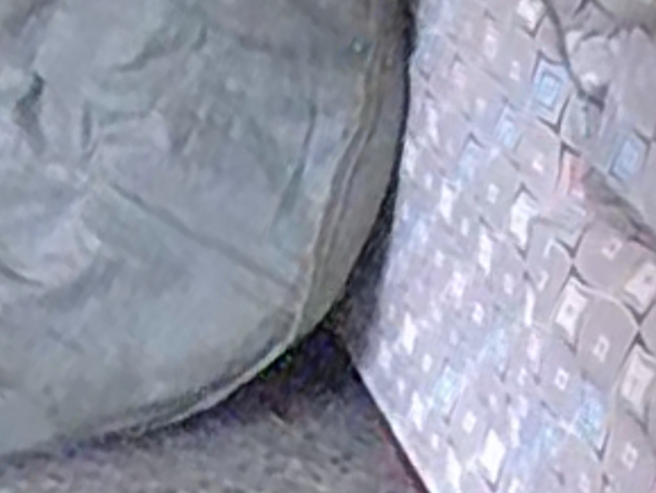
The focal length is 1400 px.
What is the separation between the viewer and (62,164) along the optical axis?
4.578 ft

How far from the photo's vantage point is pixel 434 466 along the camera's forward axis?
127.4 centimetres

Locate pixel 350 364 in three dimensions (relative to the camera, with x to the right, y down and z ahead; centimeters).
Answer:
(2.4, 12.3, 145.4)

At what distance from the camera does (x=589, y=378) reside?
0.941 meters

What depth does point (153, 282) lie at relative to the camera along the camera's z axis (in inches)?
52.49

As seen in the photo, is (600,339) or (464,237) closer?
(600,339)

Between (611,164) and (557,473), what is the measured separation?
0.766 feet

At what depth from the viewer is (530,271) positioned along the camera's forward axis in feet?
3.425

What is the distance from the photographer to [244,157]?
1.322 meters

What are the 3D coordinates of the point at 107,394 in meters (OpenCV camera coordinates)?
(-0.211, 0.141, 1.332)

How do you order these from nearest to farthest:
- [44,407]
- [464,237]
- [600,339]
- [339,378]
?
[600,339]
[464,237]
[44,407]
[339,378]

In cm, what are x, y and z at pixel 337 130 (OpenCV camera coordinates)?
(0.8, -10.8, 131.2)

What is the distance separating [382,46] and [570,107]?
1.091 ft

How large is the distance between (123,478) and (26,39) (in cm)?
47.1

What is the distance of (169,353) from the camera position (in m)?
1.337

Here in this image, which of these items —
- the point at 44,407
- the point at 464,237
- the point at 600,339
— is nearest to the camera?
the point at 600,339

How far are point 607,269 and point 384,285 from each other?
1.499ft

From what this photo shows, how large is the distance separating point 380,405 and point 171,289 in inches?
9.82

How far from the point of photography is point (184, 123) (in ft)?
4.287

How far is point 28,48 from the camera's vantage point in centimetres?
146.1

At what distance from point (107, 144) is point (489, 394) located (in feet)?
1.538

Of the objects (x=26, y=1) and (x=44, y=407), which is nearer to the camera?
(x=44, y=407)
